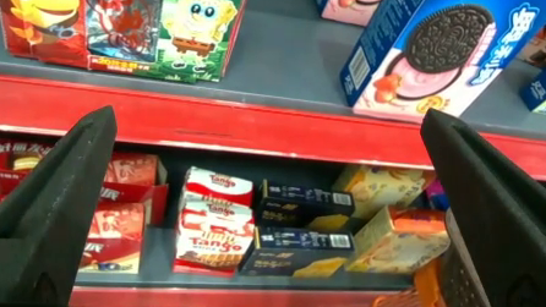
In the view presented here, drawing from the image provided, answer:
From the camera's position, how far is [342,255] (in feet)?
2.120

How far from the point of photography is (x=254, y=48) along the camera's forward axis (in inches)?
14.47

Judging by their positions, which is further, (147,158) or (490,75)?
(147,158)

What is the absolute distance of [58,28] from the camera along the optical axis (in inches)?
9.87

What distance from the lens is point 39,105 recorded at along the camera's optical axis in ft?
0.916

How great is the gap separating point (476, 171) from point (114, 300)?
65.3 cm

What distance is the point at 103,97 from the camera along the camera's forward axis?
288 millimetres

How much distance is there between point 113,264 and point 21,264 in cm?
56.8

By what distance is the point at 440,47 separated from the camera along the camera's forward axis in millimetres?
300

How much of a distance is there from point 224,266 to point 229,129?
361 millimetres

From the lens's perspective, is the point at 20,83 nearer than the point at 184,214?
Yes

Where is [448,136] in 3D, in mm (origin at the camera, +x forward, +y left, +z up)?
(112, -47, 5)

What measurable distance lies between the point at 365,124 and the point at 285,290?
415mm

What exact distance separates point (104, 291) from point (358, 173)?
1.490 feet

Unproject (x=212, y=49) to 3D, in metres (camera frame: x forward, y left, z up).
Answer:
(0.283, 0.044, 0.076)

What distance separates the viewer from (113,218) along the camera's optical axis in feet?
1.781

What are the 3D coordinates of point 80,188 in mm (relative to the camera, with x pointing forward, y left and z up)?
(91, 45, -8)

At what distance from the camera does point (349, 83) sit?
0.356 meters

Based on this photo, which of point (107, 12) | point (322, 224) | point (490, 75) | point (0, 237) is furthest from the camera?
point (322, 224)

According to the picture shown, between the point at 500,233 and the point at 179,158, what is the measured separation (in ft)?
2.173

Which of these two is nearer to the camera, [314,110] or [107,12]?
[107,12]

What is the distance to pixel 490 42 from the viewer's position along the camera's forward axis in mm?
300

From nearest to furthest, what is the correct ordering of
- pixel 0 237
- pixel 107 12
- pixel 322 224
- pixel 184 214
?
pixel 0 237 → pixel 107 12 → pixel 184 214 → pixel 322 224
